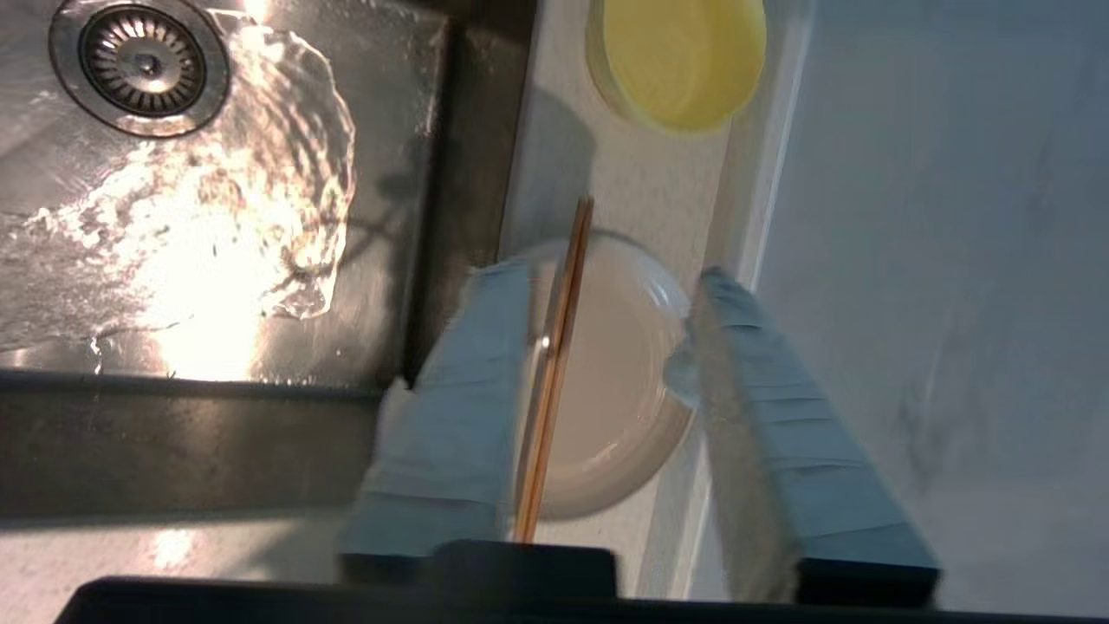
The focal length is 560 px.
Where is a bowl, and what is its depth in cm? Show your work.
Position in the image: (679, 57)
Endpoints: (589, 68), (762, 68)
Size in pixels = 762 − 589 = 173 px
Real size ≈ 11.7 cm
Depth = focal length × real size ÷ size in pixels = 560 × 11.7 ÷ 173 = 37.9 cm
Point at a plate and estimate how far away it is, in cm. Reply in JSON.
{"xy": [607, 382], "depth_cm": 40.2}
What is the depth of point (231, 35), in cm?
47.6
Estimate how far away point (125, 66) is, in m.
0.452
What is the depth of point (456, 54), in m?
0.525
